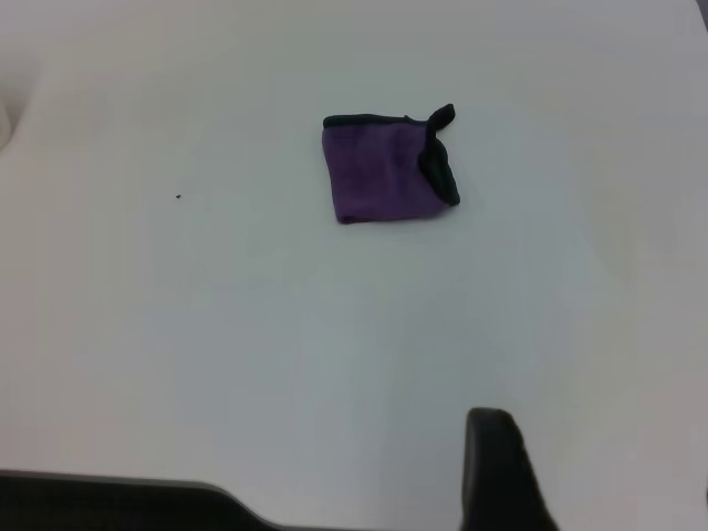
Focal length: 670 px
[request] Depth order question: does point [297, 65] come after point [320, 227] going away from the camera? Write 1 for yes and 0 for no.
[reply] 1
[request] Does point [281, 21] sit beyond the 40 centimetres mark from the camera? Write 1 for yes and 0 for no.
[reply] 1
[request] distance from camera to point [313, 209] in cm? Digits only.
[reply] 57.9
